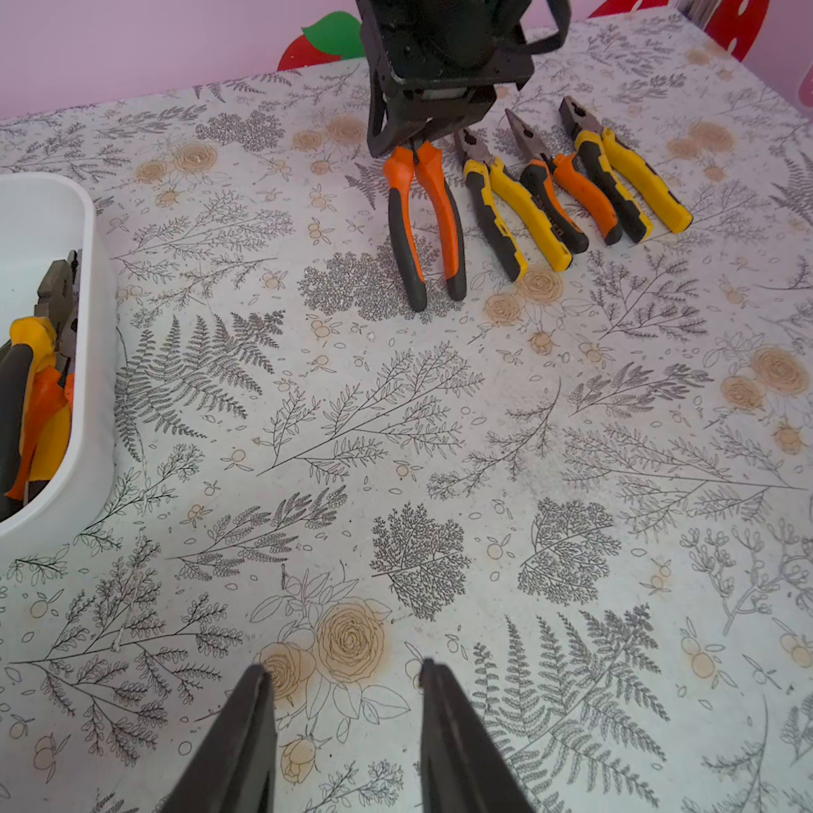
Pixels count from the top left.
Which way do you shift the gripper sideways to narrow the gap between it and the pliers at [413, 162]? right
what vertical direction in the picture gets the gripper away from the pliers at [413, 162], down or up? down
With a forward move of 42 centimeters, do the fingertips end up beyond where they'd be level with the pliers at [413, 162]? yes
